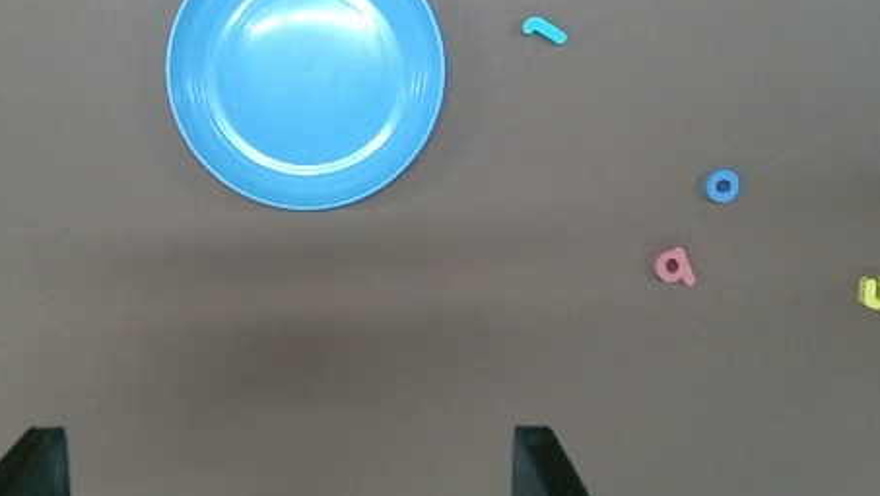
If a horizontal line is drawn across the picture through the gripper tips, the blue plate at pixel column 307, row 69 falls above it.
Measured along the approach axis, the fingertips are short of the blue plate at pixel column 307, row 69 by 40 centimeters.
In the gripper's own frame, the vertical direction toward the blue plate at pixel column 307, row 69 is up.
